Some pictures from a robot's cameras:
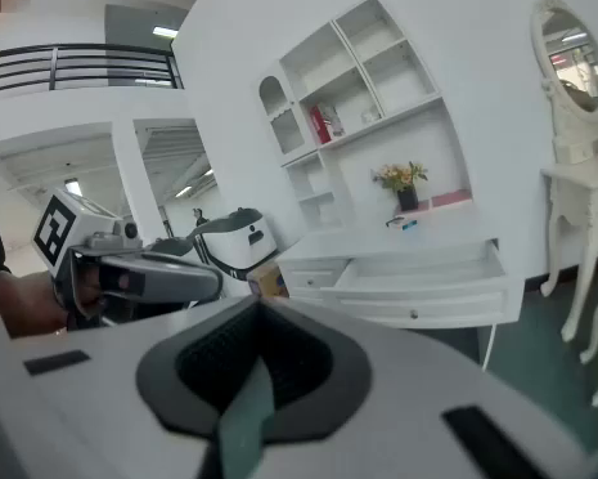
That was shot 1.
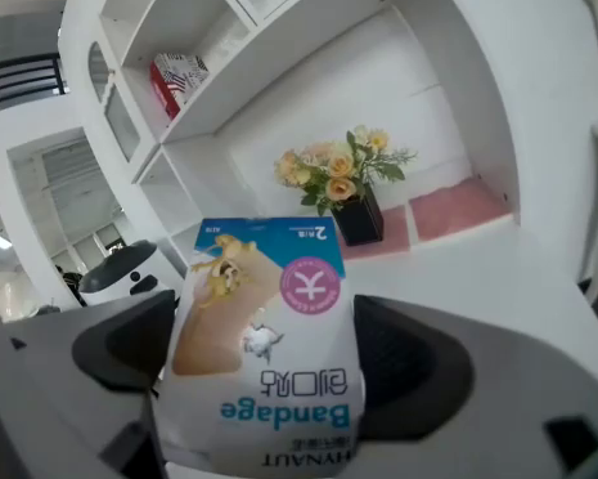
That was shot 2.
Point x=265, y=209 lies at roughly 74 centimeters from the camera.
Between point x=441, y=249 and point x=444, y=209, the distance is 12 centimeters.
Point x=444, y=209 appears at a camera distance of 42 centimeters.
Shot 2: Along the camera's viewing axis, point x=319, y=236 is 11 centimeters out.
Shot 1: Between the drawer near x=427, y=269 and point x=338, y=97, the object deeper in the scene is point x=338, y=97.
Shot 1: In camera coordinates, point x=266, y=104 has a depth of 111 centimeters.
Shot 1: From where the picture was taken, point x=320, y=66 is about 102 centimeters away.
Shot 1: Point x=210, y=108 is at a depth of 165 centimeters.
